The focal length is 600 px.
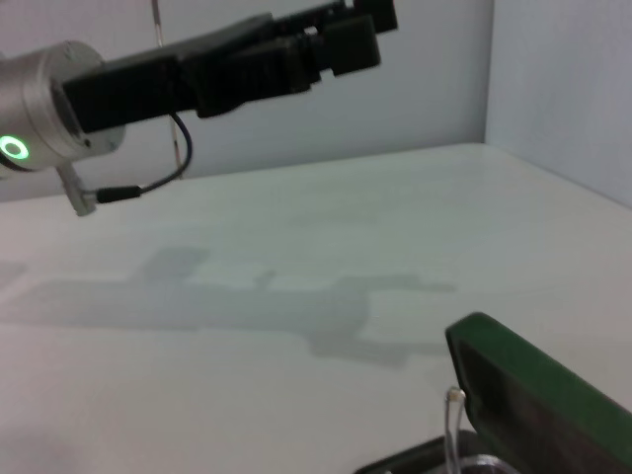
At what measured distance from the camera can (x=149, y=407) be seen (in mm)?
321

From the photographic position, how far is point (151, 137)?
0.64 metres

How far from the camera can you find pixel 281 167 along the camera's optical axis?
702mm

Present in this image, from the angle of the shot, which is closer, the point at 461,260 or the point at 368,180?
the point at 461,260

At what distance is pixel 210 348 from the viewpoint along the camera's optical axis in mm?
370

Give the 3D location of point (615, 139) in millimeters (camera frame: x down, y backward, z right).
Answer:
(-90, -546, 265)

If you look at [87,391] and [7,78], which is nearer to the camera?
[7,78]

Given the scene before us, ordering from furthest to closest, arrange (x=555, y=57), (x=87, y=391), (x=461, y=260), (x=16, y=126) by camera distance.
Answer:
(x=555, y=57), (x=461, y=260), (x=87, y=391), (x=16, y=126)

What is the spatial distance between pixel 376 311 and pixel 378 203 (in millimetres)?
206

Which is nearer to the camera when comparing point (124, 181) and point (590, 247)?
point (590, 247)

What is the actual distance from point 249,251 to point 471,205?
0.23 m

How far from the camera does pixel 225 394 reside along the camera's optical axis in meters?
0.33

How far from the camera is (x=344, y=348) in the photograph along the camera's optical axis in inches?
14.42

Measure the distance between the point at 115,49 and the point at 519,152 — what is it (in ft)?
1.46

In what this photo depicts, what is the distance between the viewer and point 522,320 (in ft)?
1.29

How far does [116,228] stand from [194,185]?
0.13m

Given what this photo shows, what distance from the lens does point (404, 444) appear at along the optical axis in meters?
0.29

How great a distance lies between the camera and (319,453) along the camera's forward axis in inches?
11.32

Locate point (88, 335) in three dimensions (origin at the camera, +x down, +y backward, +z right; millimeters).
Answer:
(62, -386, -150)

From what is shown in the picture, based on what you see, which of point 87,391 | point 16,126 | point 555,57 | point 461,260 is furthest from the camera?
point 555,57

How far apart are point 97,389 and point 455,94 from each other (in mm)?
541

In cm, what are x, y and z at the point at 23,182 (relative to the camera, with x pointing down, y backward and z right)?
(-5.8, -61.9, -30.7)

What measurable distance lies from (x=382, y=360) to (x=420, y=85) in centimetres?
43.6
